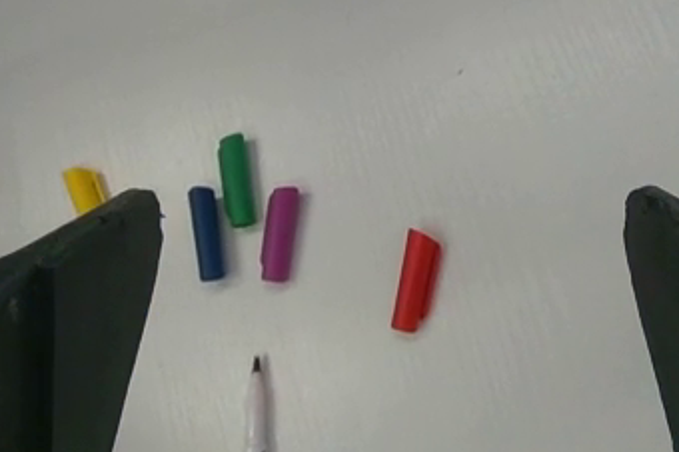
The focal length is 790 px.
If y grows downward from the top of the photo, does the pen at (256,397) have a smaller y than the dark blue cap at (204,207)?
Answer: no
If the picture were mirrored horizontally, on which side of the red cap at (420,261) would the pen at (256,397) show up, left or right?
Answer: right
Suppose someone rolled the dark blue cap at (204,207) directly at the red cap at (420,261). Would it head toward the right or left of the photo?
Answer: right
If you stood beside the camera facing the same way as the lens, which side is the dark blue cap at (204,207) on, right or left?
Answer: left
